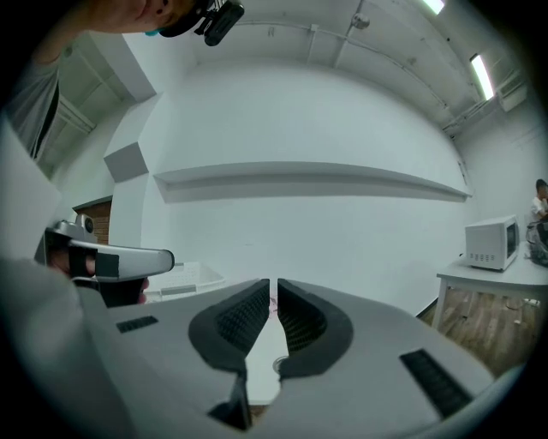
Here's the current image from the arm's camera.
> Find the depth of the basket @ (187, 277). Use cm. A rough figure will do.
roughly 50 cm
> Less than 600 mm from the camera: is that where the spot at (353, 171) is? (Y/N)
N
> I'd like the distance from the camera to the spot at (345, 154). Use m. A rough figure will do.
roughly 0.70 m
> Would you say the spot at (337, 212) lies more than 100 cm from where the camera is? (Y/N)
N
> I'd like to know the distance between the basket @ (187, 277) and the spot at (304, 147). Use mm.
roughly 907 mm
